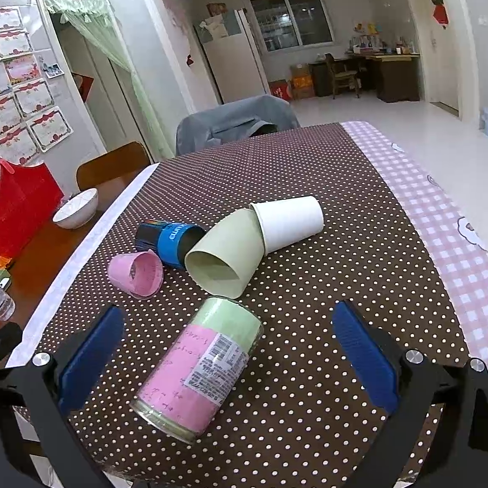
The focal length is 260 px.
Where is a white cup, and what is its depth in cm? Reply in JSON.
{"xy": [286, 221], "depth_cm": 32.3}
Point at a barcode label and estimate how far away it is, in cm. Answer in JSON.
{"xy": [222, 363], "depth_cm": 19.9}
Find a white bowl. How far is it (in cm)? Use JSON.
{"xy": [79, 210], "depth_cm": 64.0}
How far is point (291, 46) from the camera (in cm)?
387.9
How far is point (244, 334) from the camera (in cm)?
22.0
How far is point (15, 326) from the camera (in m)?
0.14
